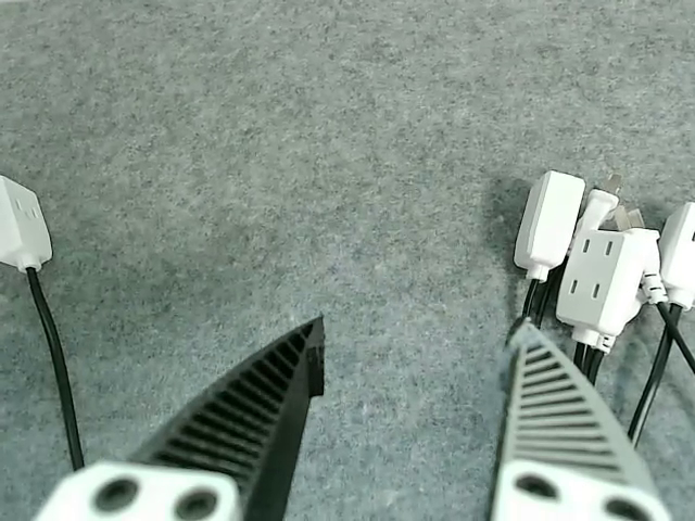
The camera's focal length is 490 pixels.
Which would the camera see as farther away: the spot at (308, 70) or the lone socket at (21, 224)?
The spot at (308, 70).

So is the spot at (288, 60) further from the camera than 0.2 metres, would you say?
Yes.

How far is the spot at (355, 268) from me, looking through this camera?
0.271 metres.

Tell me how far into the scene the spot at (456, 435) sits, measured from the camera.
0.240 metres.

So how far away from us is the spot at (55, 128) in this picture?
0.311 metres.

